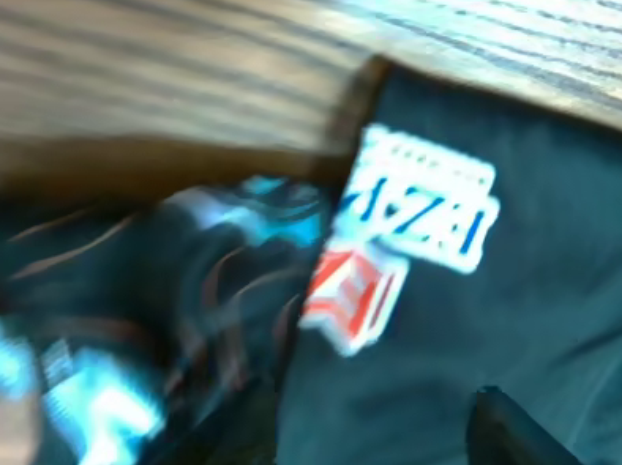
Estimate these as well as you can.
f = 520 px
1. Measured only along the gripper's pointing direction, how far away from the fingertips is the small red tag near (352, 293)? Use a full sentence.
Only counting the approach direction, the small red tag near (352, 293) is forward of the fingertip plane by 41 millimeters.
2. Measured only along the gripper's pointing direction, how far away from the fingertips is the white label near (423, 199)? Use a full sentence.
Only counting the approach direction, the white label near (423, 199) is forward of the fingertip plane by 44 millimeters.
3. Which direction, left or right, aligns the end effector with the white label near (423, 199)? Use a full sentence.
To center on the white label near (423, 199), the arm must translate right.
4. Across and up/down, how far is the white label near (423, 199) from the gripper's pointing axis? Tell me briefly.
The gripper should go 12 millimeters right and 23 millimeters up.
